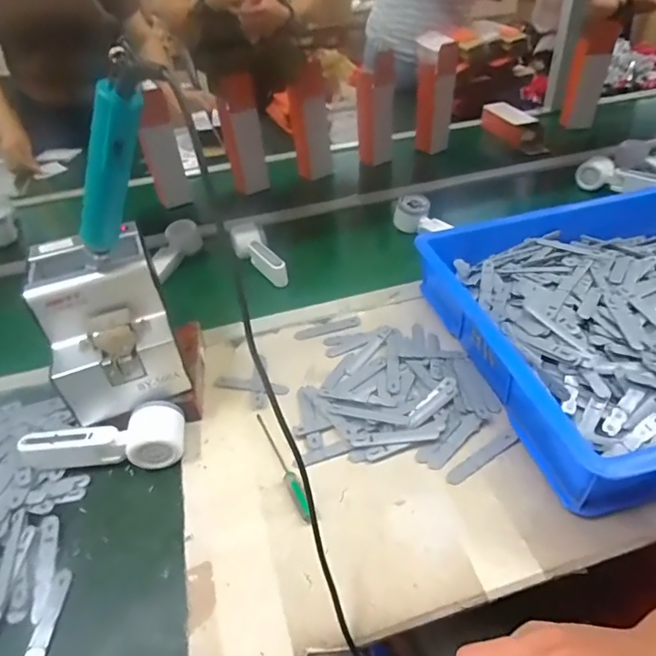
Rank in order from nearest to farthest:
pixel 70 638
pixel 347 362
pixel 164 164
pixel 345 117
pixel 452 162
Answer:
pixel 70 638 < pixel 347 362 < pixel 164 164 < pixel 452 162 < pixel 345 117

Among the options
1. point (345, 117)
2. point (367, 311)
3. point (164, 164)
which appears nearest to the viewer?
point (367, 311)

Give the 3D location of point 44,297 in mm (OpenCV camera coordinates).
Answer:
(-283, -31, 466)

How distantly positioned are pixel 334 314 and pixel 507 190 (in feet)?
1.98

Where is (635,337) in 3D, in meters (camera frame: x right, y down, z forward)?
(0.347, 0.010, 0.528)

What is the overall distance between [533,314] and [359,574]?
340 mm

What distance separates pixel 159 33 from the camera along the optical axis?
4.674 feet

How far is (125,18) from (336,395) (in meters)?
1.21

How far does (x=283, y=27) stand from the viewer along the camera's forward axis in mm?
1316

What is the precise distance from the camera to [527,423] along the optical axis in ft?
1.62

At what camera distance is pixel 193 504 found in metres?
0.47

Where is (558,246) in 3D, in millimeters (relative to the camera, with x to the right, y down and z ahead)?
(329, -116, 667)

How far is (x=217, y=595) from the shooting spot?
407 mm

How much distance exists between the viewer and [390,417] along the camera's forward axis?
0.52 m

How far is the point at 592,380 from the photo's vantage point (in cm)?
48.9

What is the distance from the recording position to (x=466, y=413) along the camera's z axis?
51.7 centimetres

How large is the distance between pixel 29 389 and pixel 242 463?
12.28 inches

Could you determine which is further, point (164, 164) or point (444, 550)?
point (164, 164)

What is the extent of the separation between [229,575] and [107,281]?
312 millimetres

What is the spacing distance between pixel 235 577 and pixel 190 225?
1.992 feet

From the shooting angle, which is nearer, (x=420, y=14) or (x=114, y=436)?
(x=114, y=436)

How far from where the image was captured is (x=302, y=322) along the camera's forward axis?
67.4 centimetres
